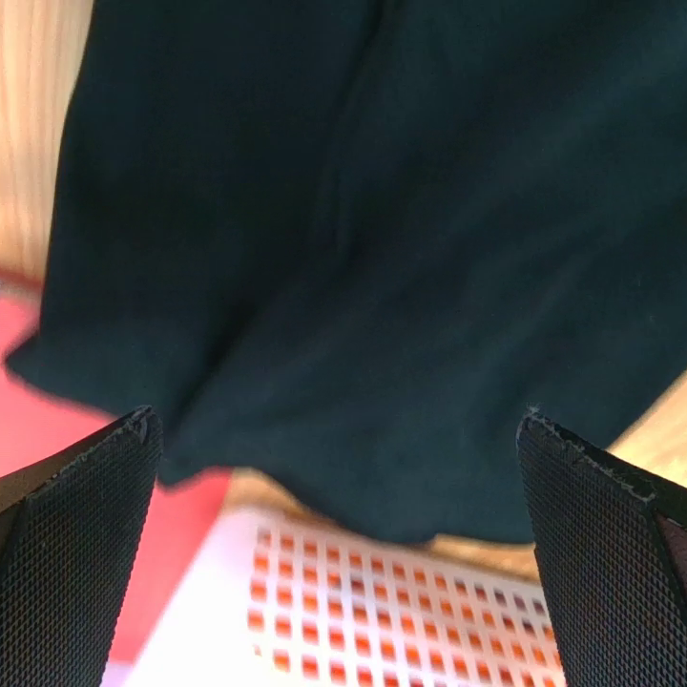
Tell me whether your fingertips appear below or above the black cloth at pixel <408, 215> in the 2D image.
below

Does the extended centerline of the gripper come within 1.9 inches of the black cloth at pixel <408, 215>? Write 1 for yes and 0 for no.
1

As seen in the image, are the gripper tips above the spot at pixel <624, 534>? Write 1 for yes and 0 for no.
1

